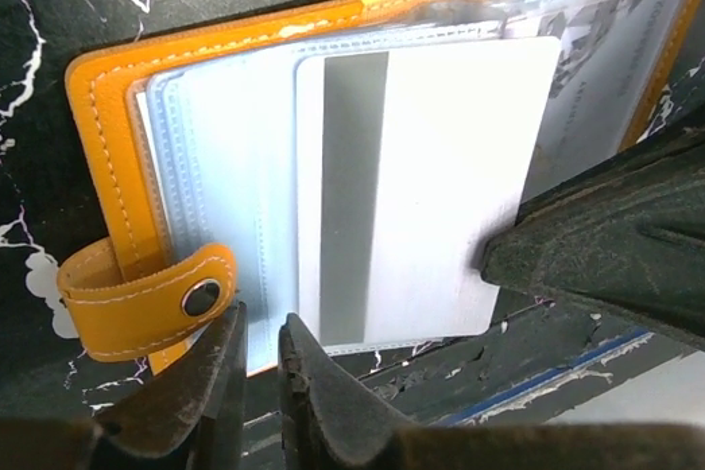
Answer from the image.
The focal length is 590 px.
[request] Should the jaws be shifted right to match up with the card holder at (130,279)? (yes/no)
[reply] No.
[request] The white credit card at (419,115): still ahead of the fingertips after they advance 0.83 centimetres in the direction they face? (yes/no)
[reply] Yes.
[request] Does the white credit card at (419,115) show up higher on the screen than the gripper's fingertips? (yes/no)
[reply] Yes.
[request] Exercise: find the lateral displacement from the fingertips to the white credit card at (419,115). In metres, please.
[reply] Right: 0.034 metres.
